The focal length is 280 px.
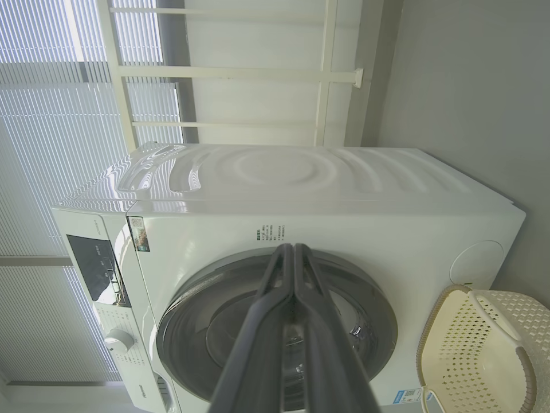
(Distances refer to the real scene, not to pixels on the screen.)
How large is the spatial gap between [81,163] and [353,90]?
4.662 feet

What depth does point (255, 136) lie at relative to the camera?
53.91 inches

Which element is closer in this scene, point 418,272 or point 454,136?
point 418,272

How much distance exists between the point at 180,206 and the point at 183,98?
0.98 metres

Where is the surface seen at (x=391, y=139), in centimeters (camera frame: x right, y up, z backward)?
(45.0, 26.1, -110.3)

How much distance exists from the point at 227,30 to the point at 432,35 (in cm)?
77.7

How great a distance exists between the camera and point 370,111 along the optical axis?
1.16 m

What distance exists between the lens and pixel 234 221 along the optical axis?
0.46 metres

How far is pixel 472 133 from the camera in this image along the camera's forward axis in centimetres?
66.0

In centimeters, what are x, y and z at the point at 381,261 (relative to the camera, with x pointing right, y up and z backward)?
(19.5, -10.2, -50.5)

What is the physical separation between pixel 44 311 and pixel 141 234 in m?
2.06

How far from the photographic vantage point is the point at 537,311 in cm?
42.9

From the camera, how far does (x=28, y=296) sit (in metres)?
1.83

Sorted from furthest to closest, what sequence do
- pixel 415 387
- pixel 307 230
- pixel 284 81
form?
pixel 284 81 > pixel 415 387 > pixel 307 230

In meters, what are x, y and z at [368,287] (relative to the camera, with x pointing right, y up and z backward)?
(0.164, -0.142, -0.481)

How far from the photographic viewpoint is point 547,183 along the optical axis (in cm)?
46.5

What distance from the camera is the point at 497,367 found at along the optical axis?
0.54 m

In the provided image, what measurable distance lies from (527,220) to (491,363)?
12.69 inches

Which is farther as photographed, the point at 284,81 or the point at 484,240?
the point at 284,81

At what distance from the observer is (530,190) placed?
1.633 feet

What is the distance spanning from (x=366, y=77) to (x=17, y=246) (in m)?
2.13

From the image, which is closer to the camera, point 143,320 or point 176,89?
point 143,320

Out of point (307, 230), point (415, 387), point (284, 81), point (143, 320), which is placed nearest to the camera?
point (307, 230)
